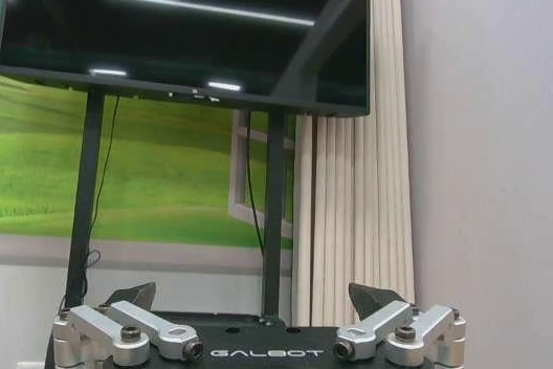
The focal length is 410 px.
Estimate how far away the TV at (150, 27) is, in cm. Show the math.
Real span ≈ 94.7 cm
Edges: (0, 26), (368, 29)
Span in pixels = √((368 − 0)² + (29 − 26)²) = 368 px
Depth = focal length × real span / span in pixels = 410 × 94.7 / 368 = 105.5 cm
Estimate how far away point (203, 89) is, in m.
1.035
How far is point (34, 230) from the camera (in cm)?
113.8
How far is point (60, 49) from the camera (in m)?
0.983
